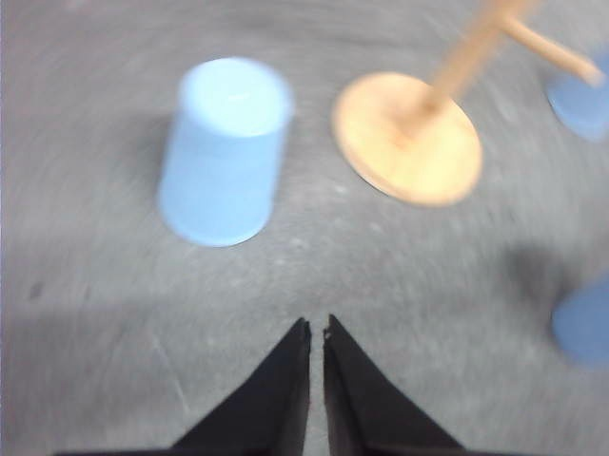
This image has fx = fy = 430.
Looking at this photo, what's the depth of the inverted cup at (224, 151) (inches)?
The camera is 9.7 in from the inverted cup at (224, 151).
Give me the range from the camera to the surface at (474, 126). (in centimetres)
Depth: 46.7 cm.
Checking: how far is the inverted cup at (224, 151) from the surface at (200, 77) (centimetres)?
Estimated: 4.3 cm.
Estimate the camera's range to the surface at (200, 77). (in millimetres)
The camera is 244 mm from the surface at (200, 77).
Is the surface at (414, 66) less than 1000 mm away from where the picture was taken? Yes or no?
yes
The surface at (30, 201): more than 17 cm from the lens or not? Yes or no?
yes
